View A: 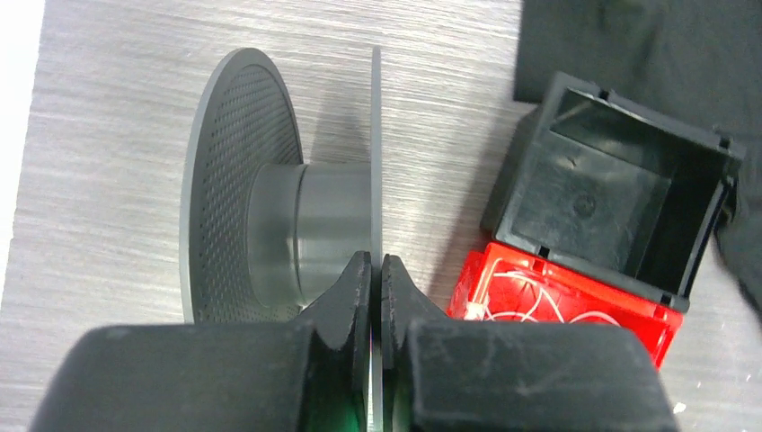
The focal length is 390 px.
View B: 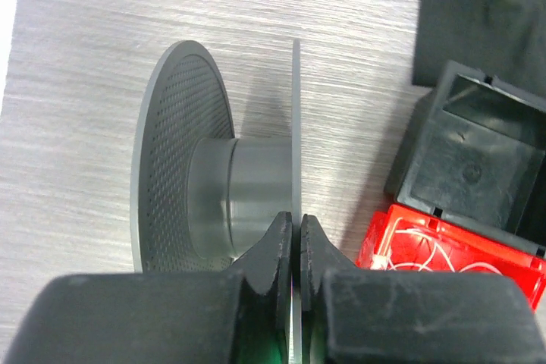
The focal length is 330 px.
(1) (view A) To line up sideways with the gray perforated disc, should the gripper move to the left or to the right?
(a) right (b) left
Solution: (b)
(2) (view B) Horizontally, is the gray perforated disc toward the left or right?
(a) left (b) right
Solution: (a)
